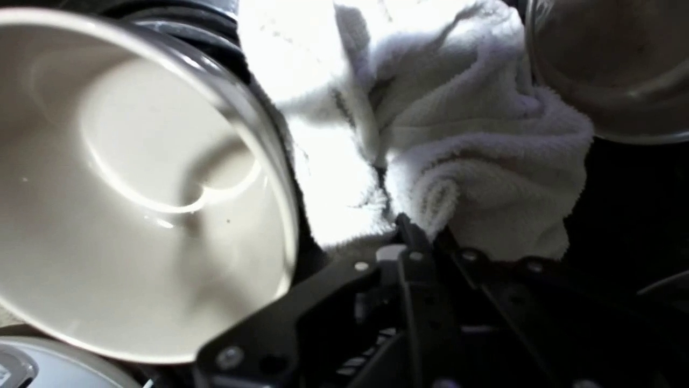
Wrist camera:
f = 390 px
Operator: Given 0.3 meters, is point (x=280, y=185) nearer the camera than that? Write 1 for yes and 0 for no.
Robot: 1
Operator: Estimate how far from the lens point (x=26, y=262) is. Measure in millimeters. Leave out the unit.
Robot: 189
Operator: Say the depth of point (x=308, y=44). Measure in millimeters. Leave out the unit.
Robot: 149
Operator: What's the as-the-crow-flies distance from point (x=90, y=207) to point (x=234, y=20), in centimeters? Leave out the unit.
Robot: 13
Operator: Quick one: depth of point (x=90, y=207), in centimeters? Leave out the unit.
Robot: 22
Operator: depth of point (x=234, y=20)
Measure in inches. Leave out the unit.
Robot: 8
